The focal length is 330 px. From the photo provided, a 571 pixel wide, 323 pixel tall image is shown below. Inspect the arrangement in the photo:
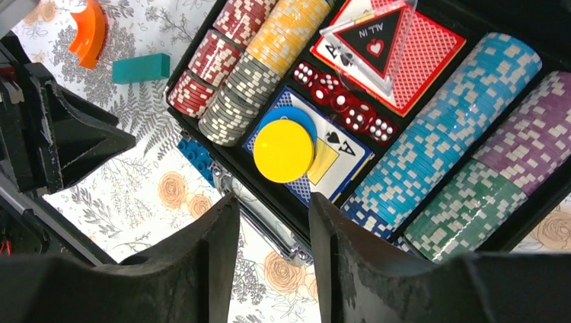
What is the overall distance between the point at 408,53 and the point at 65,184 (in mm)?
282

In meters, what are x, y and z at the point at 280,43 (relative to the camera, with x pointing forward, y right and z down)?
(0.258, -0.004, -0.093)

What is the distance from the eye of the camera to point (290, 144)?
258 millimetres

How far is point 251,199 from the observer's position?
12.36 inches

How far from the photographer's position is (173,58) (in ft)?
1.166

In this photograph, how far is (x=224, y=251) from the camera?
0.105 metres

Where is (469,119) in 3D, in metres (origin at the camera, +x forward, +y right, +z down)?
(0.206, 0.114, -0.026)

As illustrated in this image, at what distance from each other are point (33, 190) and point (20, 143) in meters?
0.042

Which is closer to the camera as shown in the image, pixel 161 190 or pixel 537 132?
pixel 537 132

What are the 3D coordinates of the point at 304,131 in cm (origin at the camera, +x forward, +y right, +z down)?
(25.4, 1.4, -2.3)

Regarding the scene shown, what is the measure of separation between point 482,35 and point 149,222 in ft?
1.149

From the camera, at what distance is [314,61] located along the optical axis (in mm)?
269

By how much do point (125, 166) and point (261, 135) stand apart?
0.203 m

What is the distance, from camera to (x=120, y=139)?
28.4 cm

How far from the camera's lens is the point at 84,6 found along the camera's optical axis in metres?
0.414

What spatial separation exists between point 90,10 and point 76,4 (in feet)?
0.184

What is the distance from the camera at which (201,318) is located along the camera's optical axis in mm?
75

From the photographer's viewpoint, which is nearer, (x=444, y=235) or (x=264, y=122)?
(x=444, y=235)

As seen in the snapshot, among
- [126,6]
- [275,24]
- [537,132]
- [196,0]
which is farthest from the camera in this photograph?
[126,6]

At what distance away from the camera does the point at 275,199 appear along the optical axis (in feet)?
0.849

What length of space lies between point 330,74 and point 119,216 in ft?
0.955

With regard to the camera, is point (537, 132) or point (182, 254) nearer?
point (182, 254)

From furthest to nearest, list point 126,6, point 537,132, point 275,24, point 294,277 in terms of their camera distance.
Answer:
point 126,6 > point 294,277 > point 275,24 > point 537,132
